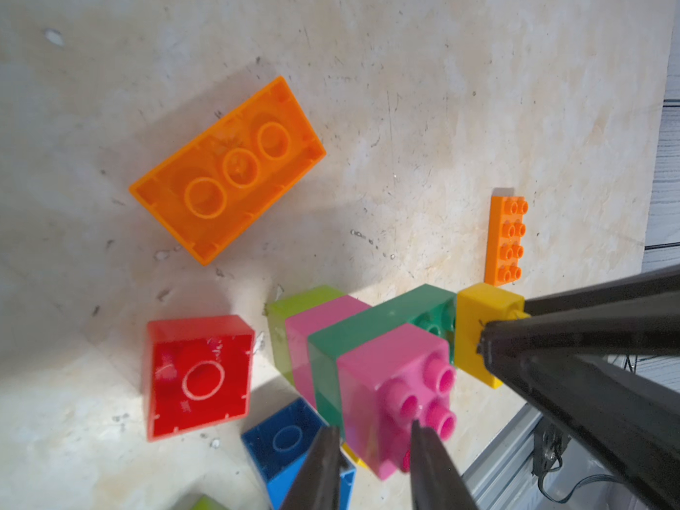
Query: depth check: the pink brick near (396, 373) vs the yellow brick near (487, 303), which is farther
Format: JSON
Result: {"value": "yellow brick"}
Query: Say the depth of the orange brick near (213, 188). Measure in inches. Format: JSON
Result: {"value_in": 4.4}
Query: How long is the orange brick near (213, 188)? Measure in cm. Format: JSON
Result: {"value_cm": 6.1}
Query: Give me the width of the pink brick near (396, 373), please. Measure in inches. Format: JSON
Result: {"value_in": 1.3}
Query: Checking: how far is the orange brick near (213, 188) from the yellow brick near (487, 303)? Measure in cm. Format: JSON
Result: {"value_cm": 10.2}
